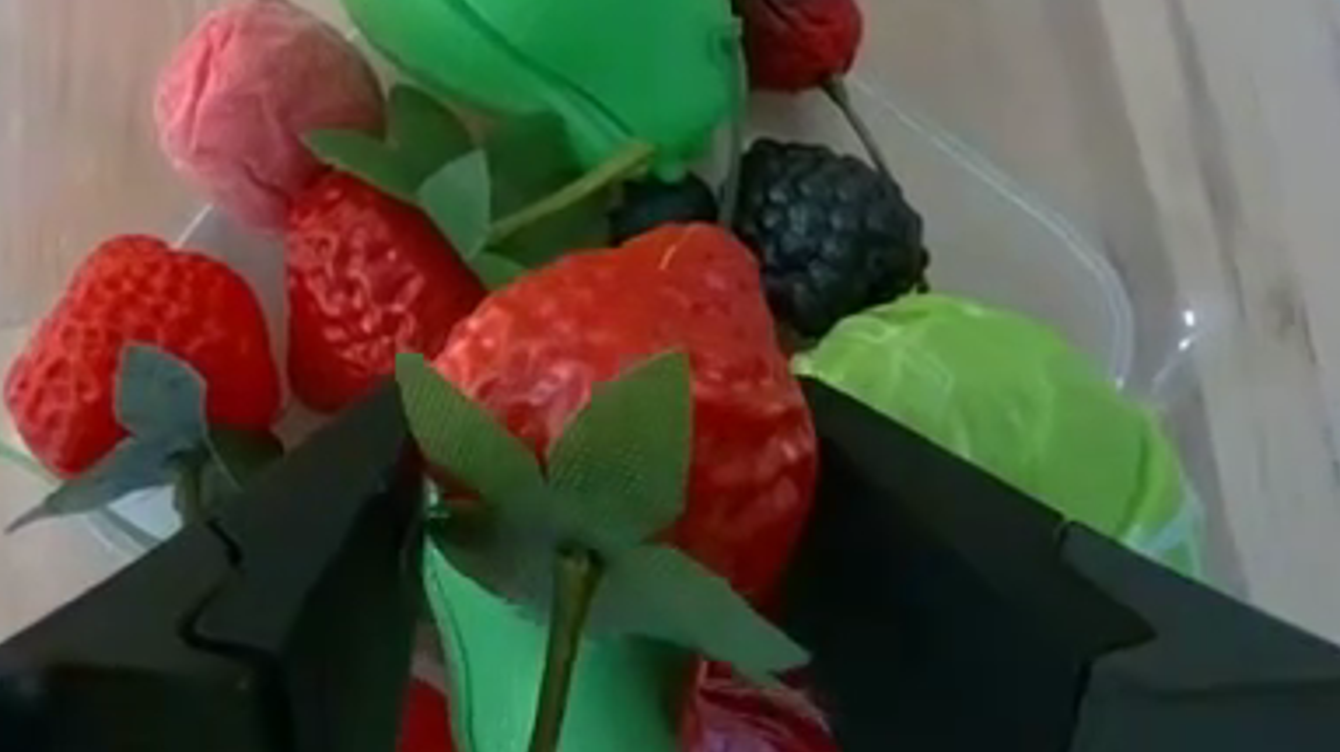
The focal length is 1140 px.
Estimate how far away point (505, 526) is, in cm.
8.4
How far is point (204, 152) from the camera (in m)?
0.132
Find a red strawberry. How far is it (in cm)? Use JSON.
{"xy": [152, 295], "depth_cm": 13.2}
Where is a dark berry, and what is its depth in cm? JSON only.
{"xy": [830, 225], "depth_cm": 13.6}
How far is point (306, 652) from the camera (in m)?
0.061
